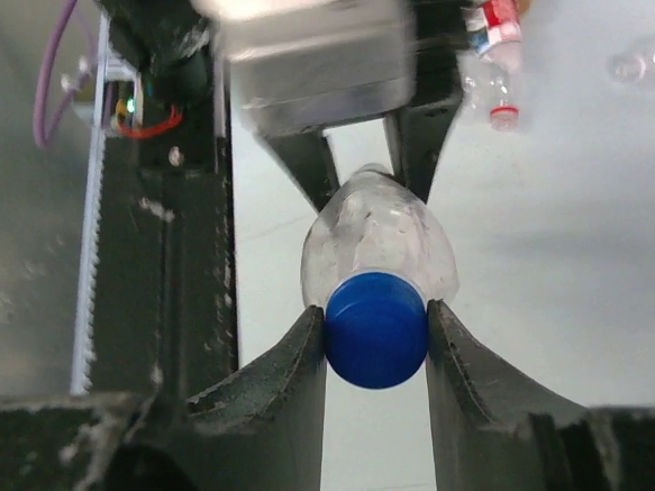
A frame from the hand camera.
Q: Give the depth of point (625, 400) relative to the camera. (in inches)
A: 17.1 inches
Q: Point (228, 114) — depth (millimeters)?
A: 537 millimeters
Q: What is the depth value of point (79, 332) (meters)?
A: 0.439 meters
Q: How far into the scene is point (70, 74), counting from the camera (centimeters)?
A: 53.5 centimeters
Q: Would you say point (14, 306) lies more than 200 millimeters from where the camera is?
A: yes
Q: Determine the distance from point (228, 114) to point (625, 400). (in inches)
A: 19.6 inches
